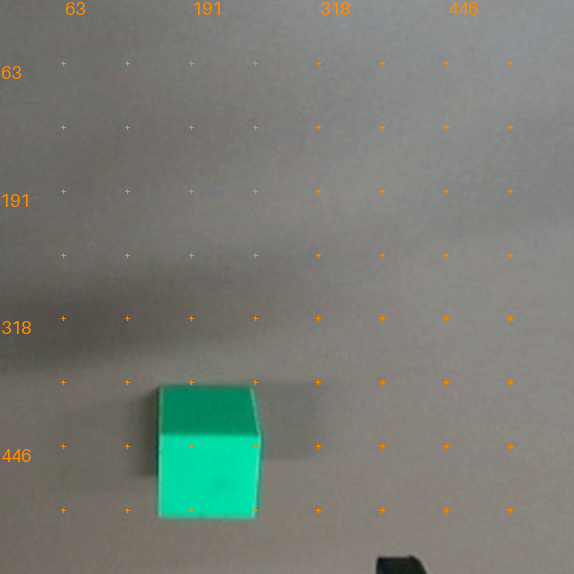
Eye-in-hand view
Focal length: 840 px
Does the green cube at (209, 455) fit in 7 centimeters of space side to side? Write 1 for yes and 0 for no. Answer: 1
